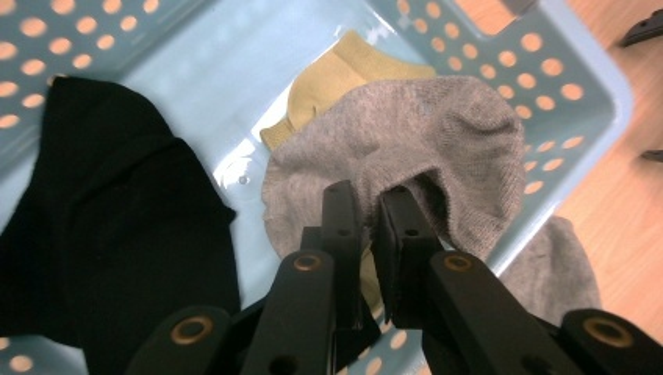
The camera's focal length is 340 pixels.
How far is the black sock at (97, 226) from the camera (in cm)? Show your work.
Real size ≈ 11.4 cm
Edge pixels: (20, 201), (235, 272)
Apparent size = √((235 − 20)² + (272 − 201)²) = 226 px
Distance = focal length × real size ÷ apparent size = 340 × 11.4 ÷ 226 = 17.2 cm
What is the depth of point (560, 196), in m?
0.137
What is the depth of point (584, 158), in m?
0.140
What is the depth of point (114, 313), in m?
0.175
